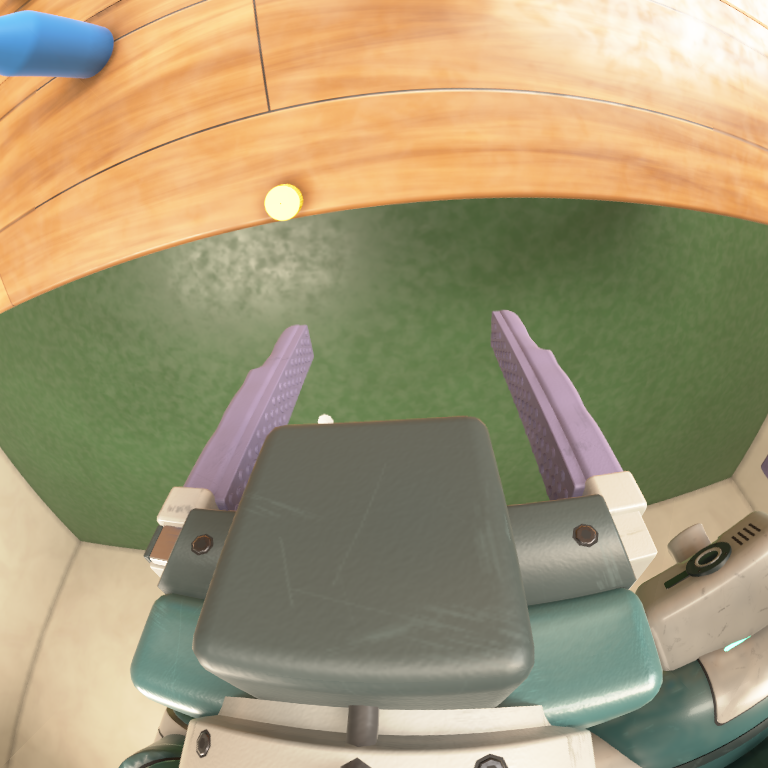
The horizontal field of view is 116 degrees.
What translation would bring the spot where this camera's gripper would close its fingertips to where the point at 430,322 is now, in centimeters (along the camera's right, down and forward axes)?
(14.6, -18.0, 106.6)

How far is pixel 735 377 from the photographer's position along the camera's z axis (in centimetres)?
141.6

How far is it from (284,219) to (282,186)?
32 millimetres

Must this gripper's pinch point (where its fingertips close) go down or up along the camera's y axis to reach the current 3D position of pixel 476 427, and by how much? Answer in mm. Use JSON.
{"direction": "down", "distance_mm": 28}

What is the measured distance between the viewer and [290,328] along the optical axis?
0.533ft

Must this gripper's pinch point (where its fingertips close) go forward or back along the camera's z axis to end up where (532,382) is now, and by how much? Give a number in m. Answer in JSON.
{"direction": "back", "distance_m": 0.056}

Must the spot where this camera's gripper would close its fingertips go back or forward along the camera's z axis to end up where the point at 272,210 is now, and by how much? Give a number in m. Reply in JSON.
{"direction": "forward", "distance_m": 0.147}

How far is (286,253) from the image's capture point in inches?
42.51

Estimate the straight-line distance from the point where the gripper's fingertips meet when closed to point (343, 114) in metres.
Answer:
0.248

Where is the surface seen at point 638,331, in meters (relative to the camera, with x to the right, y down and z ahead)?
(1.005, -0.207, 1.261)

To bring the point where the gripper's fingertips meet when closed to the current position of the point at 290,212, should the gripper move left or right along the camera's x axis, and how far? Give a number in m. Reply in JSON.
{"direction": "left", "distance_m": 0.092}

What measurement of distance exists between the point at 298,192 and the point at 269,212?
3.2 centimetres

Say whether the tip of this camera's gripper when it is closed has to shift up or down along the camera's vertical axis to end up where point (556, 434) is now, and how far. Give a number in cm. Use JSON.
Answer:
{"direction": "down", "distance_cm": 3.5}

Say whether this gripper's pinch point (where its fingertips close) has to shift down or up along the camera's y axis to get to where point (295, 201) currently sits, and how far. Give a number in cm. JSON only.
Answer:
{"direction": "up", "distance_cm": 14.3}

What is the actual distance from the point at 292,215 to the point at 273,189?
3.1 cm

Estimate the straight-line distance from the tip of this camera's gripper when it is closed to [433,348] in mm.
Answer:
1140

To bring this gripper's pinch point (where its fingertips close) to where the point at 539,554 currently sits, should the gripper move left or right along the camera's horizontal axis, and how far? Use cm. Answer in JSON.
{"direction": "right", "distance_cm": 1.8}

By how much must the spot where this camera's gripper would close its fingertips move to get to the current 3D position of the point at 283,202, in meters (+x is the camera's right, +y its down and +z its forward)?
(-0.098, -0.142, 0.143)

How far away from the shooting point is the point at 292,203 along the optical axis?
311 mm

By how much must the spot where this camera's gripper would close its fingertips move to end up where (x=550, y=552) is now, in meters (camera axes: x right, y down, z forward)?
(0.019, 0.049, -0.114)
